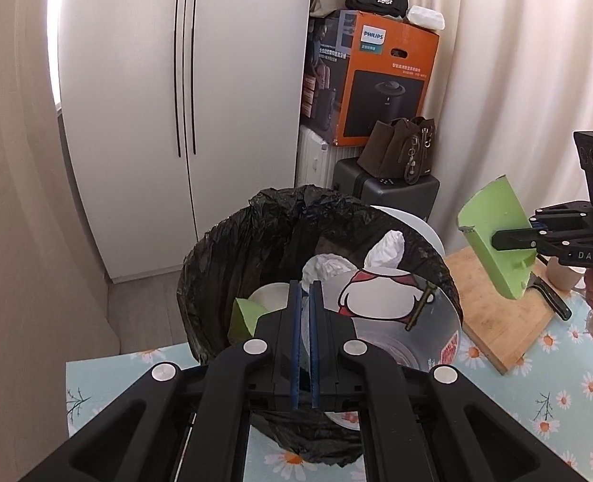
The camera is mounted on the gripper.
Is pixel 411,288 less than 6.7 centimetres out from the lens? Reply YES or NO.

NO

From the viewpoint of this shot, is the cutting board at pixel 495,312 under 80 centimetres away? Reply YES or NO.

YES

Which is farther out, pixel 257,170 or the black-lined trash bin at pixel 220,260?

Pixel 257,170

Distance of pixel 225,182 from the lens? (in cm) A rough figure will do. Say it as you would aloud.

One hundred twenty-six centimetres

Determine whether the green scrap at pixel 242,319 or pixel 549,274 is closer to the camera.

The green scrap at pixel 242,319

